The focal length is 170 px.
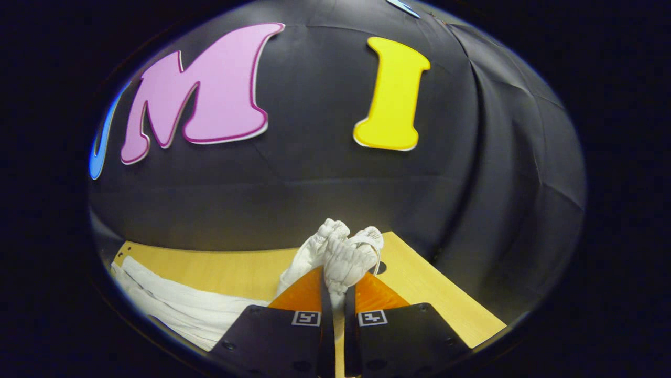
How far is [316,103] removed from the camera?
21.5 centimetres

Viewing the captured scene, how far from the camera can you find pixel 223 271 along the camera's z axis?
0.241 m

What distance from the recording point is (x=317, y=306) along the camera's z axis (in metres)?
0.067

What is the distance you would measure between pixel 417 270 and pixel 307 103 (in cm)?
39.5

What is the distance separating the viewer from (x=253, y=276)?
0.249 meters

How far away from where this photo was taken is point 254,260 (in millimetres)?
294

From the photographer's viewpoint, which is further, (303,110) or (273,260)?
(273,260)

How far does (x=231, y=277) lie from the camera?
0.760ft

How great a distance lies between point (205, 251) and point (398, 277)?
1.405 feet

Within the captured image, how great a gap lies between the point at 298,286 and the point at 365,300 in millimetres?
43

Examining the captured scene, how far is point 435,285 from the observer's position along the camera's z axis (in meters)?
0.228

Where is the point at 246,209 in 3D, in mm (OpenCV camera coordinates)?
(-165, 33, 275)

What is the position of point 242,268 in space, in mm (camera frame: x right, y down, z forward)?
(-186, 169, 263)

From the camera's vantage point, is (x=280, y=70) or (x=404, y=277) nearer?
(x=280, y=70)

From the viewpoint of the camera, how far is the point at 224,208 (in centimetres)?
25.6

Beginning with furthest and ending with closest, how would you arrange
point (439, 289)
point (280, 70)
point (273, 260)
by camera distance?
point (273, 260)
point (439, 289)
point (280, 70)

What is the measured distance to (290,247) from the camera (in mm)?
358

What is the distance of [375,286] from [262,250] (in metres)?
0.324

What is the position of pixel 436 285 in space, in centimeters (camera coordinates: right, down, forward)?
(18.8, 19.6, 22.9)

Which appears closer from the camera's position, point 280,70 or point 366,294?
point 366,294

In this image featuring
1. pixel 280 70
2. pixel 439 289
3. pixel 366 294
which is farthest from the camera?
pixel 439 289

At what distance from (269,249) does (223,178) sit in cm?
21.0

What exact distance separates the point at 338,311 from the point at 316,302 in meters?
0.014
